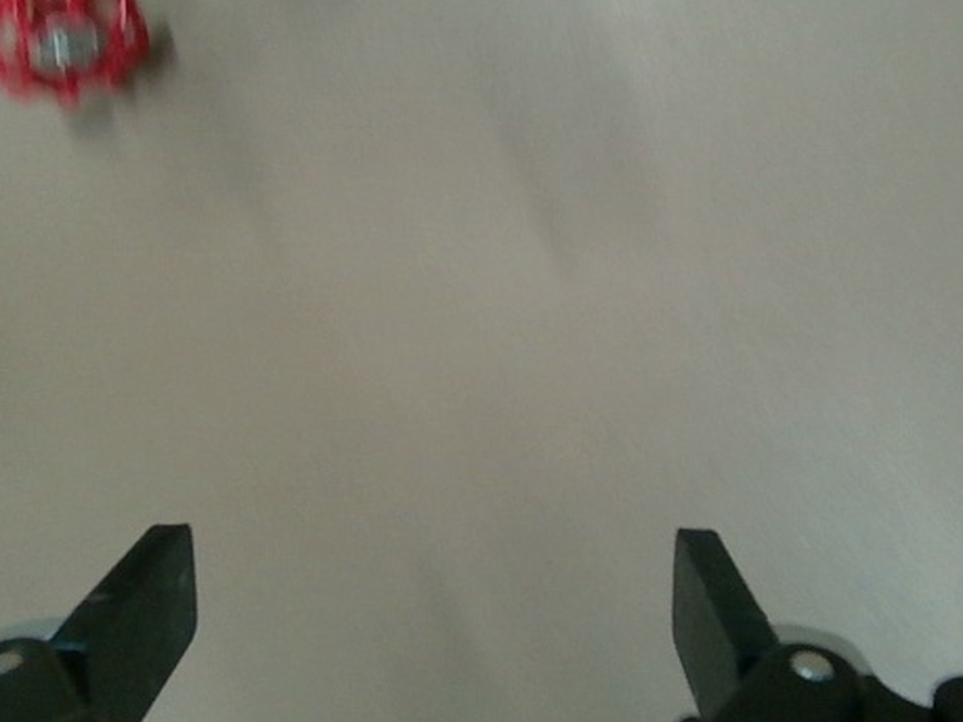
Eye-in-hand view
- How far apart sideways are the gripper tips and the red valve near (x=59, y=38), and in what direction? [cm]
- 12.1 cm to the left
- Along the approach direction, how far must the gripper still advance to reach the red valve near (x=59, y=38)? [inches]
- approx. 3.8 in
